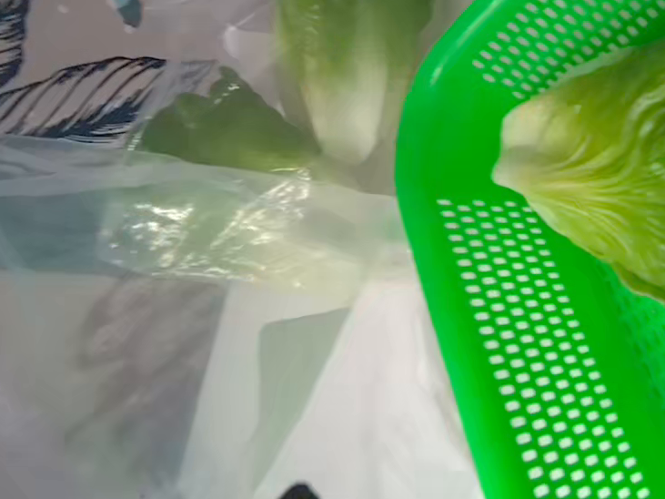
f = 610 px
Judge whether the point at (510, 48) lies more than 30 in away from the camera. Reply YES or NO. NO
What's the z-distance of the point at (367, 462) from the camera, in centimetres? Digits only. 50.3
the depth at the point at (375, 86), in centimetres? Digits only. 45.6
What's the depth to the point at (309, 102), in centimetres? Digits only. 47.0
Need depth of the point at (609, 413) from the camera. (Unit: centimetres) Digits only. 30.7
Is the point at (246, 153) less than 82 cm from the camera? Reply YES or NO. YES
